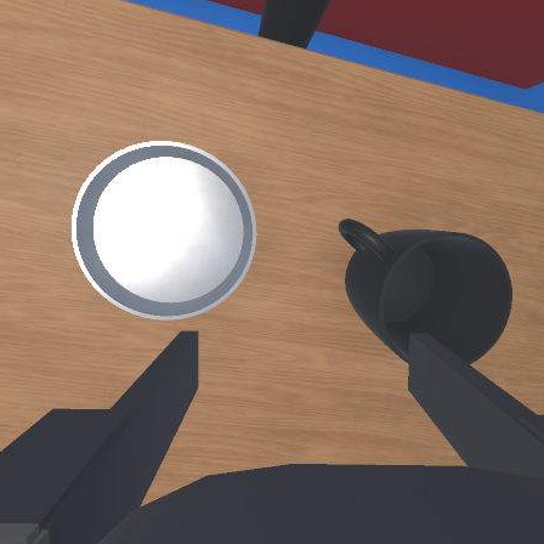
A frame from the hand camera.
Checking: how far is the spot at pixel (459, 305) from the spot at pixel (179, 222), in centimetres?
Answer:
22.8 centimetres.
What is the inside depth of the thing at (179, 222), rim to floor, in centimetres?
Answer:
1.6 centimetres.
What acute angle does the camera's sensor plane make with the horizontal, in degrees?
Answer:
13°.
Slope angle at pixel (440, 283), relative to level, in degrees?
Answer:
81°.
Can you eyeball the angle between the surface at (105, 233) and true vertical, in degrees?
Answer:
90°.
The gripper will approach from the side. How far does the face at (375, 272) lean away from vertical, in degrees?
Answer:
1°.
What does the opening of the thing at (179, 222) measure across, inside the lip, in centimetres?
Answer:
12.4 centimetres.
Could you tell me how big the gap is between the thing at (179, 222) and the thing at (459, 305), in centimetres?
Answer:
6.1 centimetres.
